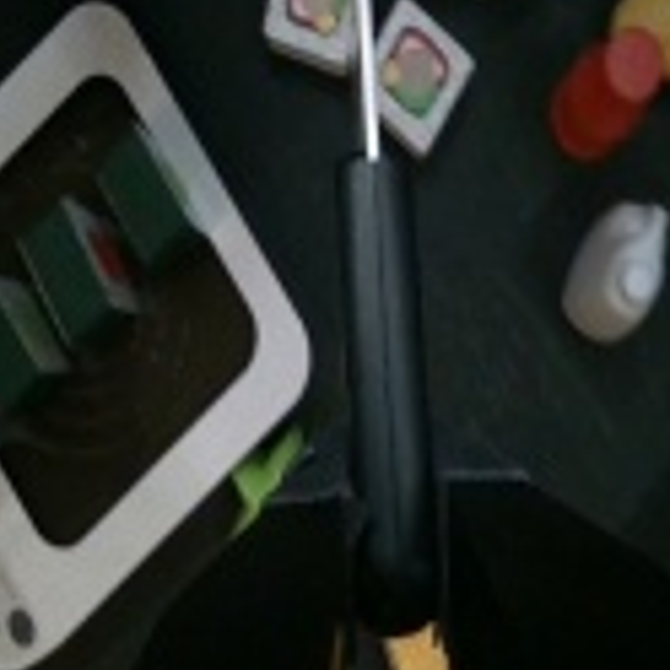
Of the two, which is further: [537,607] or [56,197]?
[56,197]

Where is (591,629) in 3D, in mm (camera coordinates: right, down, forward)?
(25, 21, 81)

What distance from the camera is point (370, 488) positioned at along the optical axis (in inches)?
4.74

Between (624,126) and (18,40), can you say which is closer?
(624,126)

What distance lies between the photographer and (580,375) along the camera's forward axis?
0.375m

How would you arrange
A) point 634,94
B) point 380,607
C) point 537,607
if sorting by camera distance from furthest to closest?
point 634,94
point 380,607
point 537,607

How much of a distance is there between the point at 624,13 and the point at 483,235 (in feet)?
0.296

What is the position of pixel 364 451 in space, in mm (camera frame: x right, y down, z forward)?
(4, 12, 121)

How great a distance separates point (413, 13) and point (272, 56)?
0.216 feet

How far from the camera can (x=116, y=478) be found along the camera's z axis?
351 millimetres

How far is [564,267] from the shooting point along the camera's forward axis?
0.376 metres

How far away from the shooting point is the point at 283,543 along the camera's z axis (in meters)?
0.101

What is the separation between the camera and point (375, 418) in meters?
0.121

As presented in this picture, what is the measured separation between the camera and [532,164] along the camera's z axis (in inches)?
14.85

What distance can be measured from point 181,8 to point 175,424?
0.141 meters

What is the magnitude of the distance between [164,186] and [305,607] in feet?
0.788

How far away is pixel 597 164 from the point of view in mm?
376

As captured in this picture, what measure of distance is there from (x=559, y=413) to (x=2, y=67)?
0.904ft

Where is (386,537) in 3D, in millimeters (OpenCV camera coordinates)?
(7, 21, 119)

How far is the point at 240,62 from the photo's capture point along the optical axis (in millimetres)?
382

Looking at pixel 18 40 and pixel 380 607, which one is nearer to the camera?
pixel 380 607

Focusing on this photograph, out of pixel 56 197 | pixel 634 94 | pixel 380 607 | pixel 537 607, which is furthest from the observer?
pixel 56 197

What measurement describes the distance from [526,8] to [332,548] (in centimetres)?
31.8
